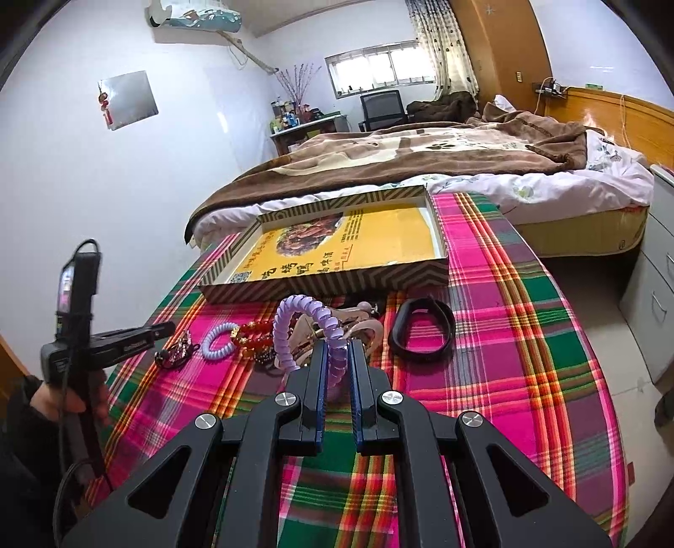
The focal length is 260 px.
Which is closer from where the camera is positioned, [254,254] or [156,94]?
[254,254]

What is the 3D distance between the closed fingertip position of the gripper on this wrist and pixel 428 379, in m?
0.094

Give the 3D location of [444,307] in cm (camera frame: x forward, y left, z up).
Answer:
(21.3, -9.6, -2.1)

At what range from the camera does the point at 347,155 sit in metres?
1.071

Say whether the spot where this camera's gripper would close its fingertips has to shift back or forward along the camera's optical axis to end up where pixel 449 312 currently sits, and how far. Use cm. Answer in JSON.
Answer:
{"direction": "forward", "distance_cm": 7.7}

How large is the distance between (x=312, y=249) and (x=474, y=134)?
1.318 meters

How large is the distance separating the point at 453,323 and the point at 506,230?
202 millimetres

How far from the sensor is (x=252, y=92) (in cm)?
204.1

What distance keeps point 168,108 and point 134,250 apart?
101.0 centimetres

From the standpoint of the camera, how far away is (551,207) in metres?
0.505

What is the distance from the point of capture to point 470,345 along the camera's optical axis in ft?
0.620

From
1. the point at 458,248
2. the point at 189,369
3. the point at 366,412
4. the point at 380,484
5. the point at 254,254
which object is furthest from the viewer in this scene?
the point at 254,254

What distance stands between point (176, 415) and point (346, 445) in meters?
0.176

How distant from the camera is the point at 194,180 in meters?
1.527

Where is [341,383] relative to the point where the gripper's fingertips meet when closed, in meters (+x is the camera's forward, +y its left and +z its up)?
(0.068, -0.004, -0.044)

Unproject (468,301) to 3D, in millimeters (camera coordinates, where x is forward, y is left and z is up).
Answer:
(227, -129, -18)

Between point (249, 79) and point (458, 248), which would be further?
point (249, 79)

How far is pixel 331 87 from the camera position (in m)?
2.281

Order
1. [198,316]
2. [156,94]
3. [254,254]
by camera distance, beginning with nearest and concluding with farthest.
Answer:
[198,316] → [254,254] → [156,94]

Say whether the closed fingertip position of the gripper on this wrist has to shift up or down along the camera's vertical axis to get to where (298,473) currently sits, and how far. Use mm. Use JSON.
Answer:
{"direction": "down", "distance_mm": 95}

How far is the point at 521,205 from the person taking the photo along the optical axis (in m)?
0.534

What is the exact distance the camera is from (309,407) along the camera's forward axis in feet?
0.240

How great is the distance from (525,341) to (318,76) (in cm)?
313.6

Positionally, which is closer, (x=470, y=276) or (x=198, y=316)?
(x=470, y=276)

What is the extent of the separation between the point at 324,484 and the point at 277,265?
0.298m

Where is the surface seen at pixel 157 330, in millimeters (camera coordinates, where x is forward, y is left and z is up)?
(201, 168, -45)

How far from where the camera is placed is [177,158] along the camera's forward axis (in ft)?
4.448
